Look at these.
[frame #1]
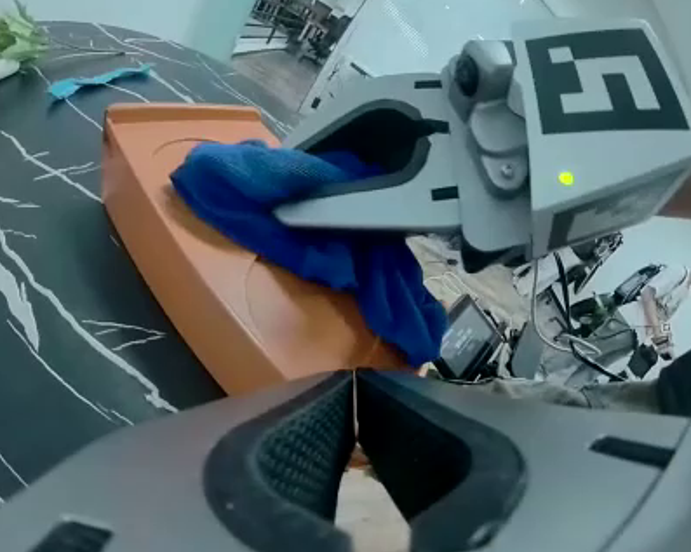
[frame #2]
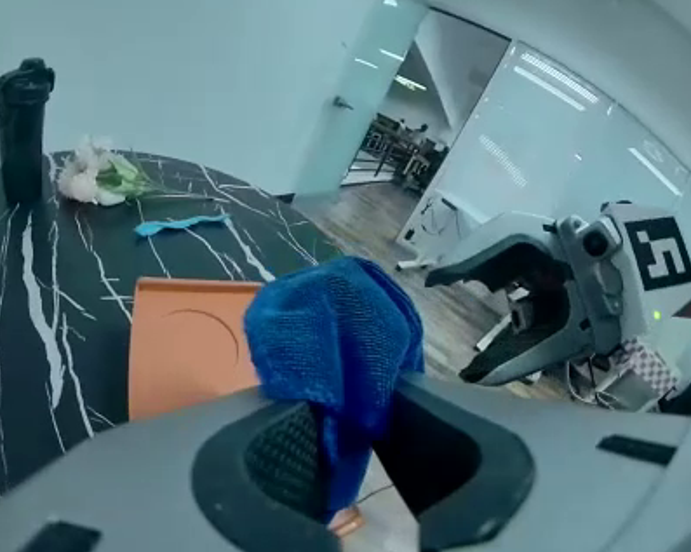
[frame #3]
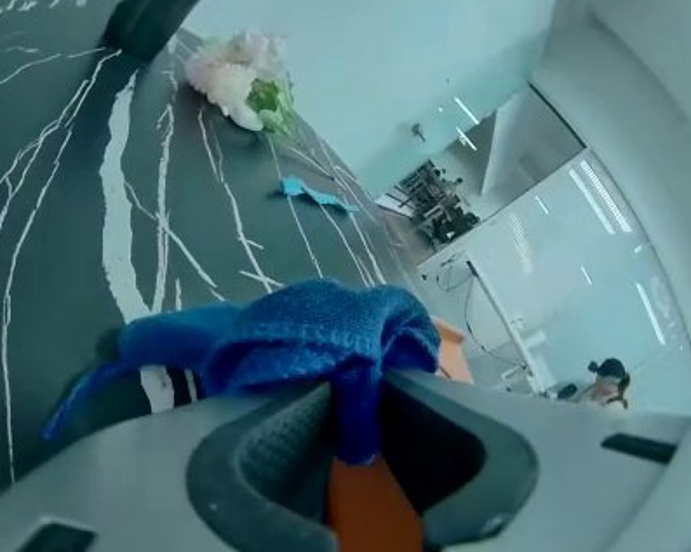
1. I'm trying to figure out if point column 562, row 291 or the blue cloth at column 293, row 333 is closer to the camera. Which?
the blue cloth at column 293, row 333
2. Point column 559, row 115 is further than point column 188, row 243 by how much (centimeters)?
170.6 centimeters
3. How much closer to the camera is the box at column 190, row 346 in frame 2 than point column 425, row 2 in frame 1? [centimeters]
130.5 centimeters
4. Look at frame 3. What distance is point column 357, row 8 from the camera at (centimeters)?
75.0 centimeters
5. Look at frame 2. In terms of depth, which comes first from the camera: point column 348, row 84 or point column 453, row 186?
point column 348, row 84
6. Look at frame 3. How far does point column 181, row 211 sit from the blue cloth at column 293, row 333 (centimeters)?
13.2 centimeters
